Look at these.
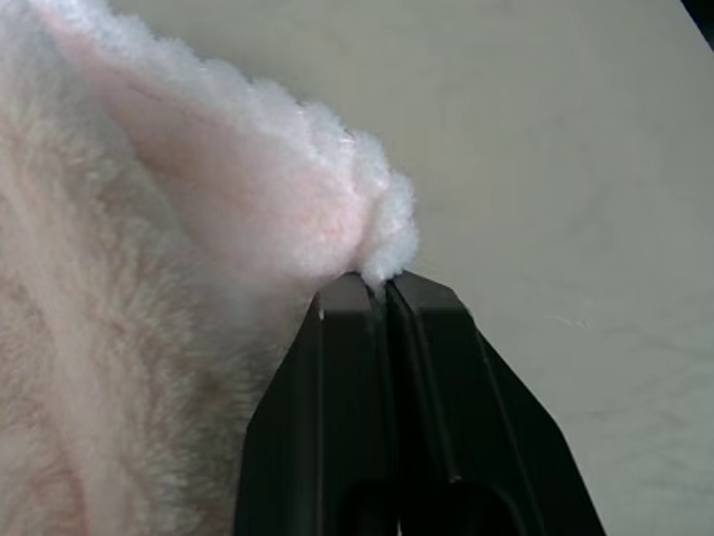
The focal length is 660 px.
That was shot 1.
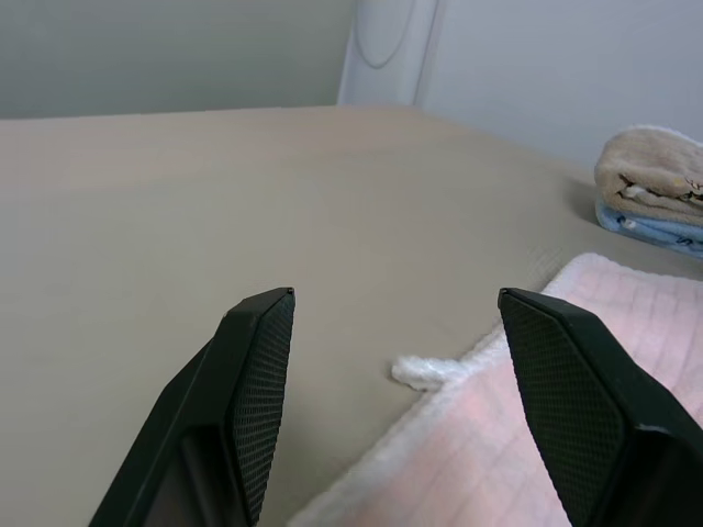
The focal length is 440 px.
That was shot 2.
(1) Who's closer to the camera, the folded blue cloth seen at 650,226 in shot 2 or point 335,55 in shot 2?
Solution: The folded blue cloth seen at 650,226 in shot 2.
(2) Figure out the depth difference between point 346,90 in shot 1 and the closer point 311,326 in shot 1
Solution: ~48 mm.
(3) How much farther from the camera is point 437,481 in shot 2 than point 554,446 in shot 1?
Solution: 93 mm.
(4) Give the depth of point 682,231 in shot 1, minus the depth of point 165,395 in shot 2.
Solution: 69 mm.
